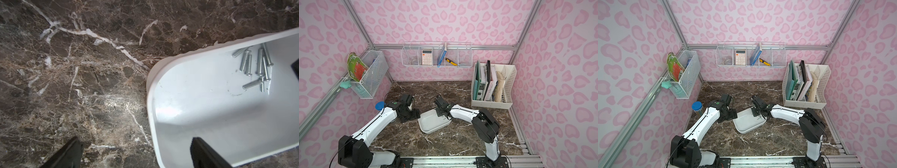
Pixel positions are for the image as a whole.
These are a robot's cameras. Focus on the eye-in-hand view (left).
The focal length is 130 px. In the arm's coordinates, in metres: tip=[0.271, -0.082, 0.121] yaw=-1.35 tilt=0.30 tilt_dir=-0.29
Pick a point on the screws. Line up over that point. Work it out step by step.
Screws: pixel (259, 64)
Where the gripper would land: (126, 91)
Gap right in the image ~ 0.228 m
Gap up in the image ~ 0.036 m
Image right, in the arm's axes = (cos(yaw), sin(yaw)) = (cos(-1.35), sin(-1.35)) = (0.219, -0.976)
Image up, in the arm's axes = (-sin(yaw), cos(yaw)) = (0.976, 0.219)
Move = gap right * image right + gap up * image up = 0.228 * (0.219, -0.976) + 0.036 * (0.976, 0.219) = (0.085, -0.215) m
Goal = tip + move = (0.271, -0.082) + (0.085, -0.215) = (0.356, -0.297) m
Length of the move = sqrt(0.085**2 + (-0.215)**2) = 0.231 m
Already lined up (within 0.02 m)? 0.231 >= 0.02, so no
